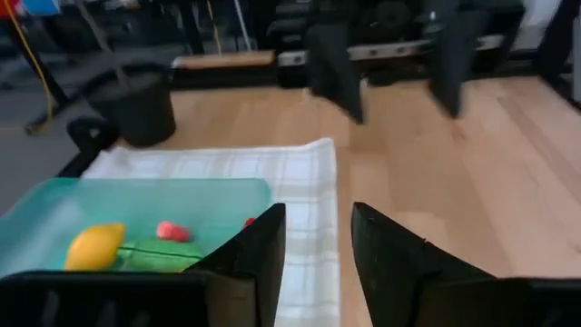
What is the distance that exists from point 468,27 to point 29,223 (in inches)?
17.20

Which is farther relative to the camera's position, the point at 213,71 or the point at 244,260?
the point at 213,71

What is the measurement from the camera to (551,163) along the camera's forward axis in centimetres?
35.4

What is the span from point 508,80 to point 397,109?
0.722 ft

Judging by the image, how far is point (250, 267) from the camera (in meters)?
0.062

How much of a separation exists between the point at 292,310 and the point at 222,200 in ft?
0.407

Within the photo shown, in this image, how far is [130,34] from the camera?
3015 millimetres

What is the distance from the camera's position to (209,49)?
2.278 metres

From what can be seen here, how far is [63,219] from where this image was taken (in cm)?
33.2

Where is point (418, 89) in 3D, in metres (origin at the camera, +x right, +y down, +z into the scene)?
(0.220, -0.136, 0.513)

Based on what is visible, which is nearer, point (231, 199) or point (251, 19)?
point (231, 199)

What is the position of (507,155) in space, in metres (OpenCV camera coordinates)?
(0.272, -0.014, 0.370)

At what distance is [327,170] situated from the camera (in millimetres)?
365

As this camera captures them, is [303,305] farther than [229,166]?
No

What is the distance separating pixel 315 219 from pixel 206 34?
2283 millimetres

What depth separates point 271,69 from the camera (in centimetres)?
59.8

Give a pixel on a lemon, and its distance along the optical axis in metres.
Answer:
(93, 245), 0.277 metres

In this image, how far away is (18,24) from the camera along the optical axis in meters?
1.713
